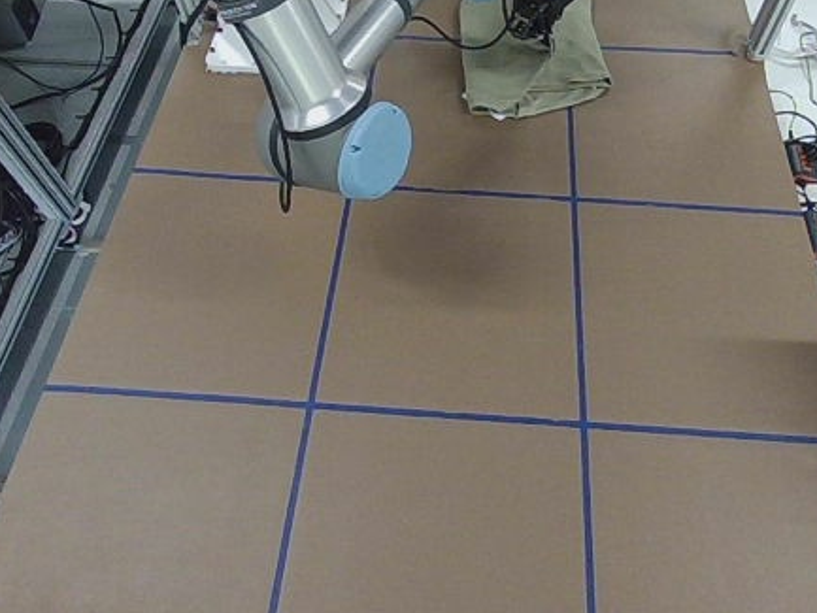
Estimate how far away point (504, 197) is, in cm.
123.7
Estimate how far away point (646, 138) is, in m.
1.317
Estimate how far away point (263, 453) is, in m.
0.980
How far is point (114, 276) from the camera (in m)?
1.141
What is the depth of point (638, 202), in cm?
123.2
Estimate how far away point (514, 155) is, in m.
1.295
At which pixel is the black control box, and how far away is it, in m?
(8, 17), 2.422 m
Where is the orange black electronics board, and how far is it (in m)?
(804, 153), 1.372 m
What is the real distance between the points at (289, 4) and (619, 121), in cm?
80.8
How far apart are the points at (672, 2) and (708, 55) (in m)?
0.180
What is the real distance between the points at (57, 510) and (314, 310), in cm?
43.3
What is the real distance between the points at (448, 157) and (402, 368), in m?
0.416
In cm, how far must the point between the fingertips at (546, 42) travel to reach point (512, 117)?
15.4
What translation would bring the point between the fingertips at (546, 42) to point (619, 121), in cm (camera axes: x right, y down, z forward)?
14.8, 14.3, 4.1
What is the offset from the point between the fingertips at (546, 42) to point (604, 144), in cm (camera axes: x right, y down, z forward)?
11.1, 19.0, 0.5
